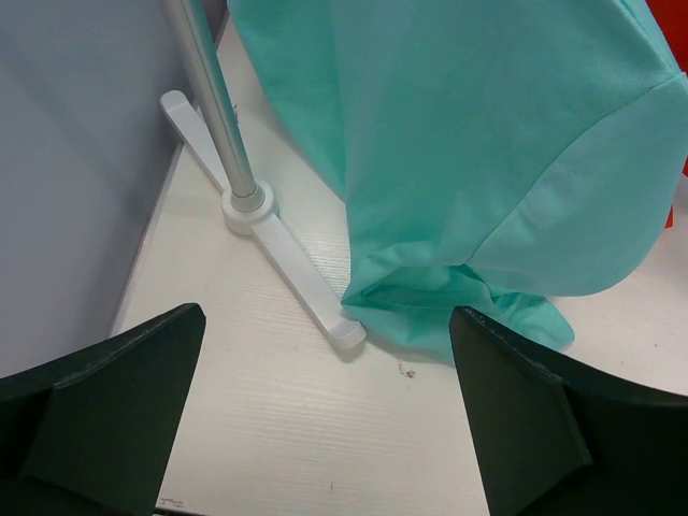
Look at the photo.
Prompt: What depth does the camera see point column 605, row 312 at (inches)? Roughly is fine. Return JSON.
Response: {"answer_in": 16}

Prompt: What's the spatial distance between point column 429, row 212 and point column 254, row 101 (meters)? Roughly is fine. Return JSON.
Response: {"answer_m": 0.32}

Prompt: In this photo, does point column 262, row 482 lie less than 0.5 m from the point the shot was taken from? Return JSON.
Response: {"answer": true}

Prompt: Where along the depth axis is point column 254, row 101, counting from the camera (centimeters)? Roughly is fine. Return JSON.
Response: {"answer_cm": 53}

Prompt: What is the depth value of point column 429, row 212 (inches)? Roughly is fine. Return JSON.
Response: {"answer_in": 13}

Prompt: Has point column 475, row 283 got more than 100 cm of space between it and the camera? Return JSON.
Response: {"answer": false}

